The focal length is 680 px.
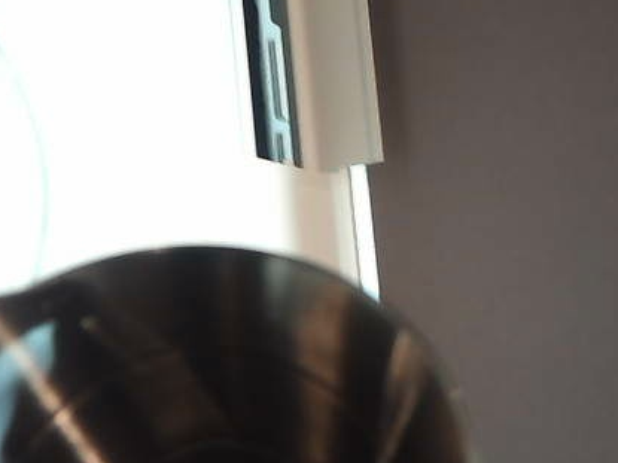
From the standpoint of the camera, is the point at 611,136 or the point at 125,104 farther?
the point at 611,136

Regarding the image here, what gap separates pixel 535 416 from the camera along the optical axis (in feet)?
1.612

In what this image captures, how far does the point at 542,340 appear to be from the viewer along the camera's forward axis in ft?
1.608

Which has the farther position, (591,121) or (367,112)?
(367,112)

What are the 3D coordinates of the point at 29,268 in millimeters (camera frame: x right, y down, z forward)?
(-131, 17, 315)

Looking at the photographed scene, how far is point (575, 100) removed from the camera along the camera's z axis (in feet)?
1.594

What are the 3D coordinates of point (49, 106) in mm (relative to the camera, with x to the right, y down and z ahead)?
(-129, -62, 339)

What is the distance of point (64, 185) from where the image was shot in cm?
33.9

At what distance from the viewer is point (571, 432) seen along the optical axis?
1.566 ft

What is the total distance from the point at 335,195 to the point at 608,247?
21.4 centimetres

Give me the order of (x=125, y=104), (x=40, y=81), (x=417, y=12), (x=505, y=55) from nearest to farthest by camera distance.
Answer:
(x=40, y=81) < (x=125, y=104) < (x=505, y=55) < (x=417, y=12)

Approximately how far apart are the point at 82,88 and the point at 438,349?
0.329 metres

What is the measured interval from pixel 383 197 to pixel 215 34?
0.632 feet

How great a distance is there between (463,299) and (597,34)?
210 mm

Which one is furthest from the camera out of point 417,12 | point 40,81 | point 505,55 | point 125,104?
point 417,12

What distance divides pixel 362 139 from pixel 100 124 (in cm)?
23.3

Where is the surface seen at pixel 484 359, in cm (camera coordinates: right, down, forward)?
(13.4, 9.7, 51.4)

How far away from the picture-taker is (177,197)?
0.408 metres

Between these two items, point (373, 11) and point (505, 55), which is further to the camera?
point (373, 11)

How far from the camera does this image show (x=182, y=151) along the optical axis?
0.418 m

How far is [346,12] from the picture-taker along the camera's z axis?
1.803ft

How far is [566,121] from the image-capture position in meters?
0.488

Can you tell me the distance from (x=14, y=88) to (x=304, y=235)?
0.252 meters
